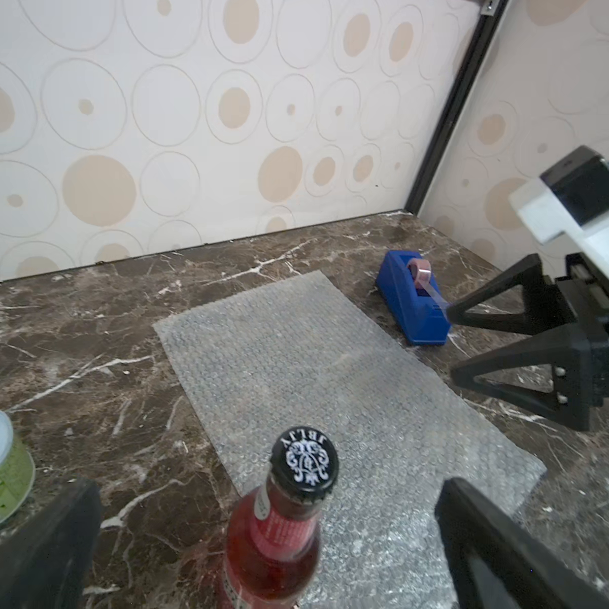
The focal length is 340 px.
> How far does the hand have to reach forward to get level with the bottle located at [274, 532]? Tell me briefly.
Around 31 mm forward.
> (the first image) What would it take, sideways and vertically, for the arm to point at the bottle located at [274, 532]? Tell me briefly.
3 mm right and 66 mm down to line up with the bottle located at [274, 532].
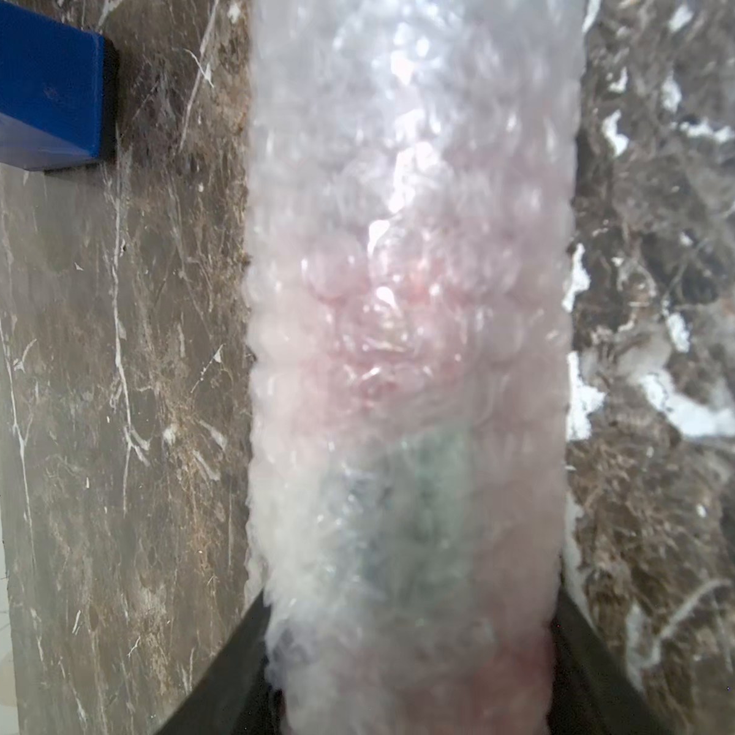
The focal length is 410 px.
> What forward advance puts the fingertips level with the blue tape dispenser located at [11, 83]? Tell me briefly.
Close to 179 mm.
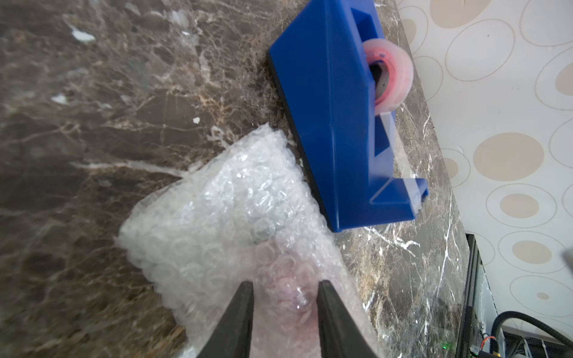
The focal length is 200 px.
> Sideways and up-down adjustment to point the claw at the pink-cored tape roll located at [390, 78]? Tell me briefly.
66 mm right and 84 mm up.
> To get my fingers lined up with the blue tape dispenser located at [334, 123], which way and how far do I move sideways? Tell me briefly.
Estimate: 35 mm right.
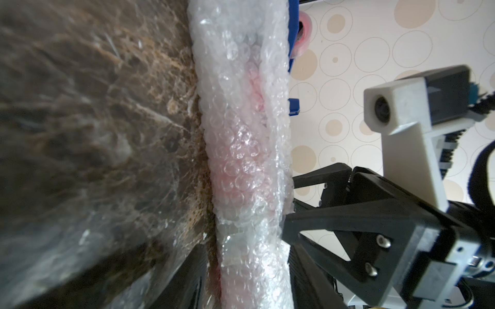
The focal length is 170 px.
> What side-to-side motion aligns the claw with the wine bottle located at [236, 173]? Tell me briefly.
Roughly 6 mm left for the wine bottle located at [236, 173].
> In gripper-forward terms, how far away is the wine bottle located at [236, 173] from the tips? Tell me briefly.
Still 30 mm.
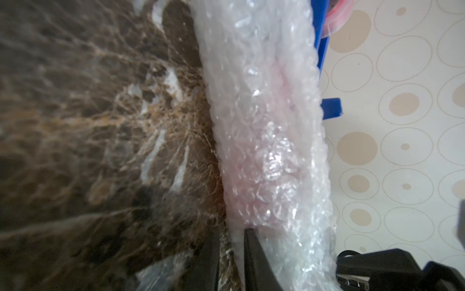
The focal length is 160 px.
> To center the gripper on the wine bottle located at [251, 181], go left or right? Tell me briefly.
Confirmed: right.
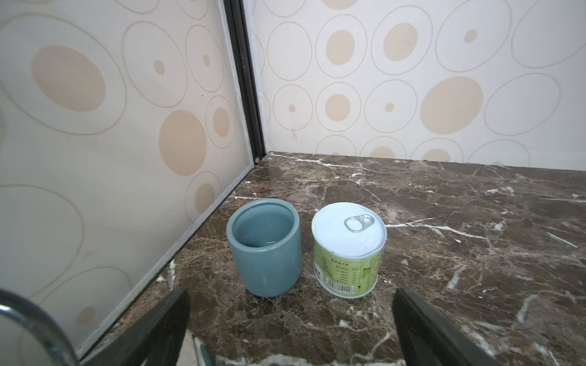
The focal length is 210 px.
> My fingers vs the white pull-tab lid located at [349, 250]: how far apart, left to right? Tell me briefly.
54 mm right, approximately.
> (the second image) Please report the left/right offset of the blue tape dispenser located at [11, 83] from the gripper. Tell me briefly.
198 mm left.
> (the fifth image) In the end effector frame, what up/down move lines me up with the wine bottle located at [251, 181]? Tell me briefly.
Around 32 mm up, I think.
